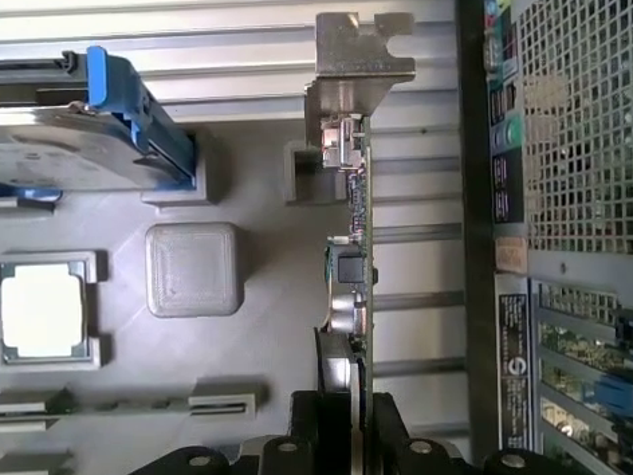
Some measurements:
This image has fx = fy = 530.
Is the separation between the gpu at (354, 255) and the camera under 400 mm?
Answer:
Yes
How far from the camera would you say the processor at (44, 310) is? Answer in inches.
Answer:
Its depth is about 11.0 in.
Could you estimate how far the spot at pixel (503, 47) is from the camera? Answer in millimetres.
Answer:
Depth: 270 mm.
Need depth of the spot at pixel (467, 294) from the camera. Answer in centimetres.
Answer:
The camera is 29.4 cm from the spot at pixel (467, 294).
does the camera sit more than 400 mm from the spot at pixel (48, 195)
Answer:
No
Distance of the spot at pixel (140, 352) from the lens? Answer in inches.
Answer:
Roughly 11.6 in from the viewpoint.
